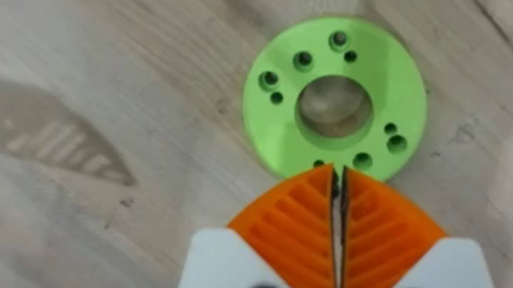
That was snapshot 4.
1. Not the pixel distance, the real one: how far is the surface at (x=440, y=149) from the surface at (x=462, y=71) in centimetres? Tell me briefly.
4.3 cm
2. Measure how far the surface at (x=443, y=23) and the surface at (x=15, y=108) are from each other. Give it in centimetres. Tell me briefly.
~22.9 cm
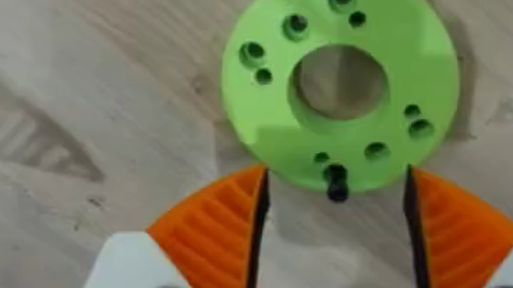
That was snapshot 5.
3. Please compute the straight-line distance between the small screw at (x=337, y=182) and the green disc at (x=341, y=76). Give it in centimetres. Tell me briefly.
I'd say 4.3 cm.
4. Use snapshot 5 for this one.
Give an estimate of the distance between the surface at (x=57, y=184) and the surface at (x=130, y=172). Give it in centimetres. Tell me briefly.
They're about 3.8 cm apart.
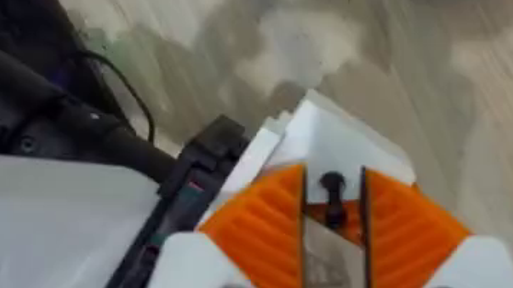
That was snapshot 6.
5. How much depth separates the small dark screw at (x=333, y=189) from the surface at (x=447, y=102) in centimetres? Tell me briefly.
The surface at (x=447, y=102) is farther by 15.4 cm.
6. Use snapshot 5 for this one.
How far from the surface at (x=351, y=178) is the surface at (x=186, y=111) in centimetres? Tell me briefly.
They're about 7.7 cm apart.
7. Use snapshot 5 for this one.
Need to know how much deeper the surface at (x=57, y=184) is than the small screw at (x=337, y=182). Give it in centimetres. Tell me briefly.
About 5.4 cm further away.
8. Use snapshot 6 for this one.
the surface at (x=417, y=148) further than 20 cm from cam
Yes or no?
yes
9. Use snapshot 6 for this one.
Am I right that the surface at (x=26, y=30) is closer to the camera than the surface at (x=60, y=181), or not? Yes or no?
no
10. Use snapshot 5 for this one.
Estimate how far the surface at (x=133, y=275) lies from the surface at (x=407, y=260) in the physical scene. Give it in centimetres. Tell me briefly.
Estimated: 15.7 cm.
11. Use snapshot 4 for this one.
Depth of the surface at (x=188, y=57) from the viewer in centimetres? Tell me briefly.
Maybe 27.6 cm.
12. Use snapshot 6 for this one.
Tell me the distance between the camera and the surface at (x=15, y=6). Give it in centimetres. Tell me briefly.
That's 39.0 cm.
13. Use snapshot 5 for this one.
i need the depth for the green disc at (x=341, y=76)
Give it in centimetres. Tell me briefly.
Looks like 20.9 cm.
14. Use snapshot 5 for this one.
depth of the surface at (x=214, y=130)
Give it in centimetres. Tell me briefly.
23.4 cm from the camera.
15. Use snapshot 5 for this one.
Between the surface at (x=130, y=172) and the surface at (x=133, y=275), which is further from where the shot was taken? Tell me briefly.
The surface at (x=130, y=172) is more distant.
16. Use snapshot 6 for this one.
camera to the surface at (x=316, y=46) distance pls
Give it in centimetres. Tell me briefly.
It's 36.3 cm away.
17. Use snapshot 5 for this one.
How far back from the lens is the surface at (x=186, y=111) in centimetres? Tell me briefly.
Close to 23.2 cm.
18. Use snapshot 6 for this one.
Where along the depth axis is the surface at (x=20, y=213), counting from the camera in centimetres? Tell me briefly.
Approximately 16.4 cm.
